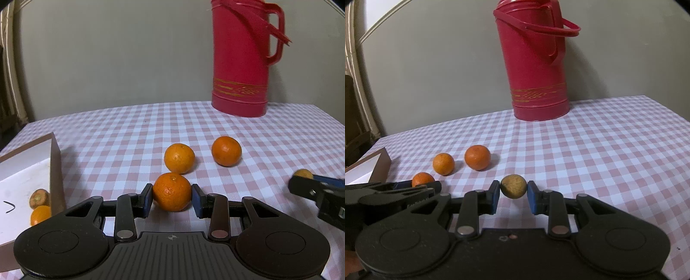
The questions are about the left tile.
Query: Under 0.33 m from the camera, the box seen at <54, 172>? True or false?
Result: True.
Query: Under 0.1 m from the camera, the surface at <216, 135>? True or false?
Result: False.
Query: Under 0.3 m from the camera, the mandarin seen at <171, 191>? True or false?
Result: True.
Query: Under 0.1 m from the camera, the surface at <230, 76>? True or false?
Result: False.
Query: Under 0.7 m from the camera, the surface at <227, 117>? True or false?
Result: True.
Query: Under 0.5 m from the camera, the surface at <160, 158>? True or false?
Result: True.
